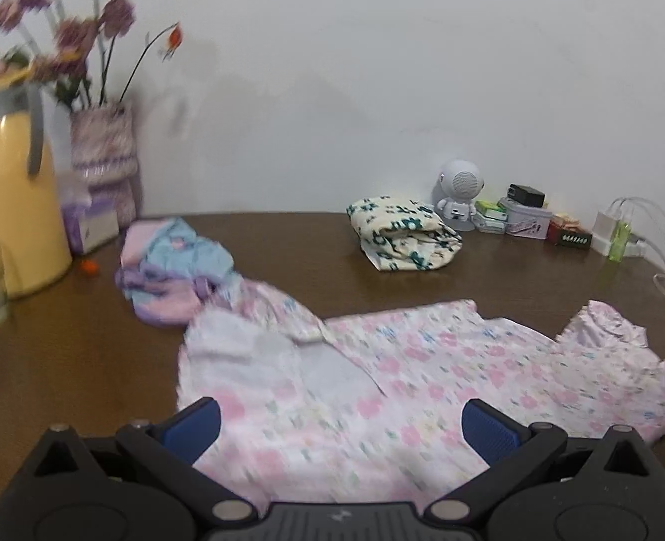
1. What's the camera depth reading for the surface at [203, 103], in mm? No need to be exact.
Somewhere near 635 millimetres.
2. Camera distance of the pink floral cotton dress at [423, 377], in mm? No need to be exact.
Roughly 286 millimetres.
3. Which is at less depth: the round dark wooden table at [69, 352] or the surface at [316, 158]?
Pretty sure it's the round dark wooden table at [69, 352].
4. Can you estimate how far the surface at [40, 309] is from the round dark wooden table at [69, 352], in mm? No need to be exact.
Somewhere around 133 millimetres.
